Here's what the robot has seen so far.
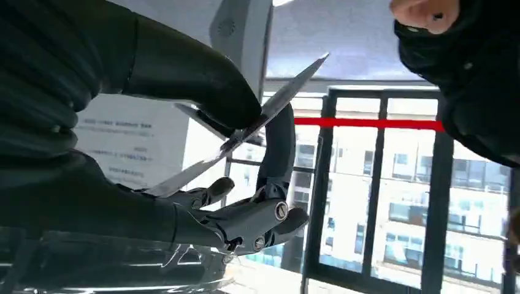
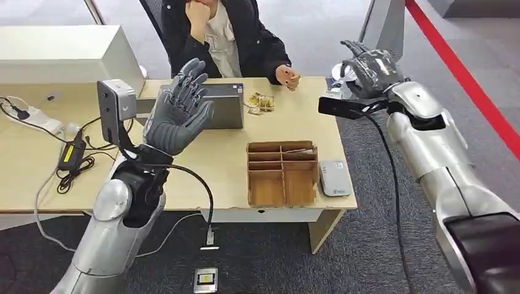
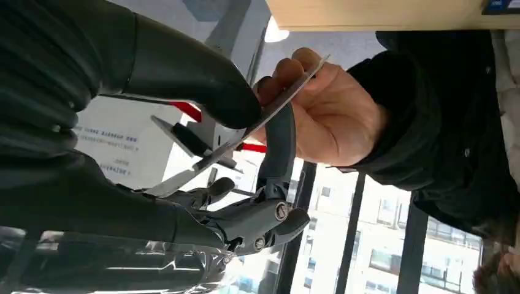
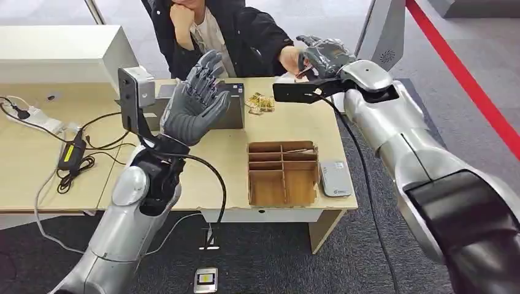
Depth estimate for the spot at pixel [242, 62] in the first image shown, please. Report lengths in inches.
45.2 inches
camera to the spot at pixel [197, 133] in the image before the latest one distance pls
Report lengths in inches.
43.4 inches
